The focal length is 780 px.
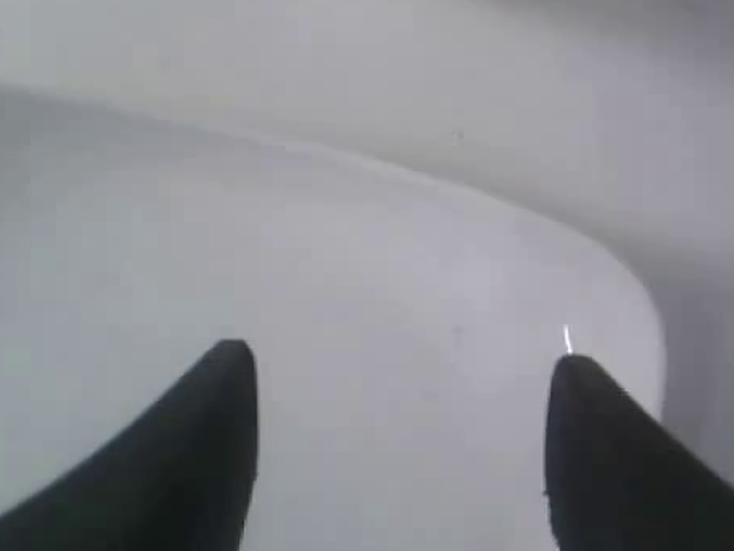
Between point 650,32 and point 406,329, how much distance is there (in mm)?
109

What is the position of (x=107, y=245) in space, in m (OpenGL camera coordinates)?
(-0.072, 0.009, -0.225)

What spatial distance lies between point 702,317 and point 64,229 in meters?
0.181

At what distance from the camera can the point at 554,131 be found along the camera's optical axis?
0.221m

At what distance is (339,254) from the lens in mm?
220

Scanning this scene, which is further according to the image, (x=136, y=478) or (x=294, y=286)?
(x=294, y=286)

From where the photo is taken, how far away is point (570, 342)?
21.5cm

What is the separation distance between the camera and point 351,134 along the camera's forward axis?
21.7 centimetres

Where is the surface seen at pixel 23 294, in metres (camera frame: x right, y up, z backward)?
(-0.096, -0.005, -0.229)

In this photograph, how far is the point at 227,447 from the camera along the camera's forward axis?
121 mm

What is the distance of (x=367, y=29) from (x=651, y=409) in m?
0.132

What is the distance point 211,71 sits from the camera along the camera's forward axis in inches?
8.83

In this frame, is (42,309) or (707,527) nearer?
(707,527)

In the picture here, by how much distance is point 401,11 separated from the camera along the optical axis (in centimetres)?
22.3

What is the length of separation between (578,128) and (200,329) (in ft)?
0.398

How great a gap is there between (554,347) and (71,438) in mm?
139

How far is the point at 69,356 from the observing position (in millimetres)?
229

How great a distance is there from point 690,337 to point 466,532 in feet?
0.275

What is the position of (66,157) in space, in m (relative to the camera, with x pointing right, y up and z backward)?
(-0.082, 0.033, -0.221)

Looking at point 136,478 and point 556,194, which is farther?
point 556,194

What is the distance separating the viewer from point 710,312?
0.723 feet
